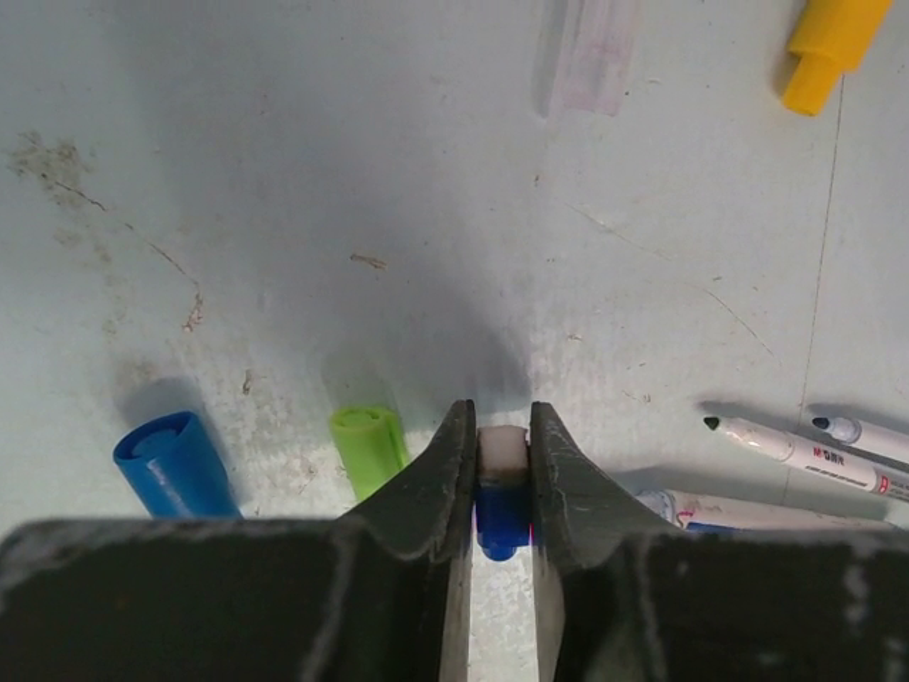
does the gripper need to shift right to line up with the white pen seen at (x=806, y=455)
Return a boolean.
true
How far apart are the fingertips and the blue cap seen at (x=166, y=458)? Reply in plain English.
Distance from the fingertips to the blue cap seen at (x=166, y=458): 2.9 inches.
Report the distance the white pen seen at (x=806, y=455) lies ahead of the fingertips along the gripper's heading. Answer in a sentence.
The forward distance from the fingertips along the tool axis to the white pen seen at (x=806, y=455) is 0.5 inches.
